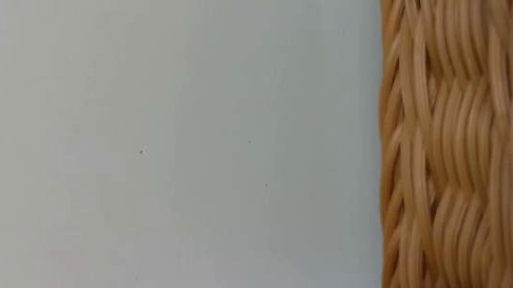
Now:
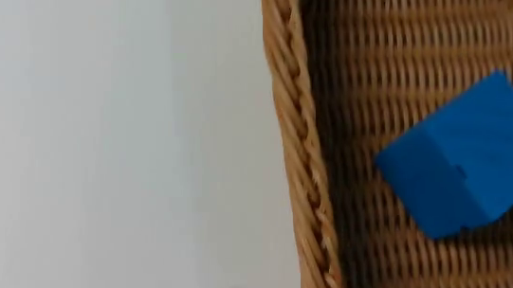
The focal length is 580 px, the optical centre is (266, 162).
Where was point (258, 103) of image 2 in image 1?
out of view
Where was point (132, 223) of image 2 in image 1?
out of view
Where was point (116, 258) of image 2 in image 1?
out of view
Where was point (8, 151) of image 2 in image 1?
out of view
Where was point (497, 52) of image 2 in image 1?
out of view
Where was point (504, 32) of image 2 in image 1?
out of view
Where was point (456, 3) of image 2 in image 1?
out of view
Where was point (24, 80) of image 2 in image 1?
out of view
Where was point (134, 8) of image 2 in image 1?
out of view
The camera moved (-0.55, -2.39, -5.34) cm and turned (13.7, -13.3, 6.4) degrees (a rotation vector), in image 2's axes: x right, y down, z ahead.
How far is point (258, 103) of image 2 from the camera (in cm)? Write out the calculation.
Same point in image 1: out of view, so can't triangulate
Estimated depth ≈ 30.9 cm
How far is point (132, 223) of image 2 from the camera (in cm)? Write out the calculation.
Same point in image 1: out of view, so can't triangulate
Estimated depth ≈ 27.7 cm
